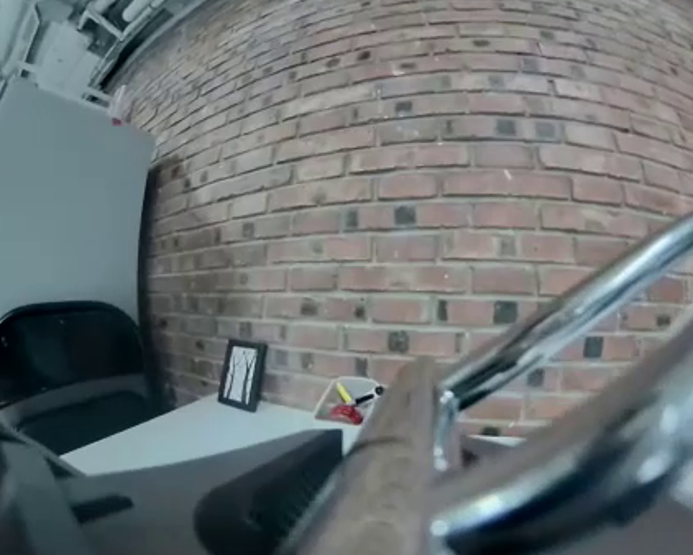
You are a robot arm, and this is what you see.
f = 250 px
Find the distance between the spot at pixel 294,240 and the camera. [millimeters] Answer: 525 millimeters
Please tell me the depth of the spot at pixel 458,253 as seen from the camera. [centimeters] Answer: 40.8 centimeters
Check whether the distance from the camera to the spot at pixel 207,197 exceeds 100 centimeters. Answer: No
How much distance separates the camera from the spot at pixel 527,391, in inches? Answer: 13.6 inches
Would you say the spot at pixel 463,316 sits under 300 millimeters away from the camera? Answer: No
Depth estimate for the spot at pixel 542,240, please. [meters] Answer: 0.356 meters
